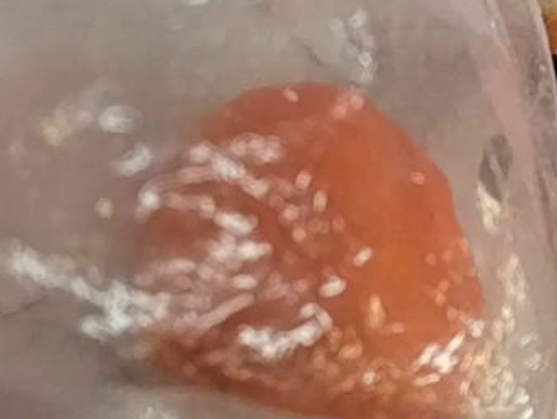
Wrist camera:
Distance to the spot at pixel (289, 54) exceeds distance to the round orange-red fruit at (309, 254) by how much? Answer: 35 mm.
what depth is the spot at pixel (20, 195) at Answer: 102 mm.
Determine the distance from the spot at pixel (44, 125) to the round orange-red fruit at (309, 254). Answer: 63 mm.
Work out how far the spot at pixel (49, 167) is from the camera's viewpoint. Answer: 107 mm.
Estimate the camera's range to the spot at pixel (240, 87). Answer: 141 mm.
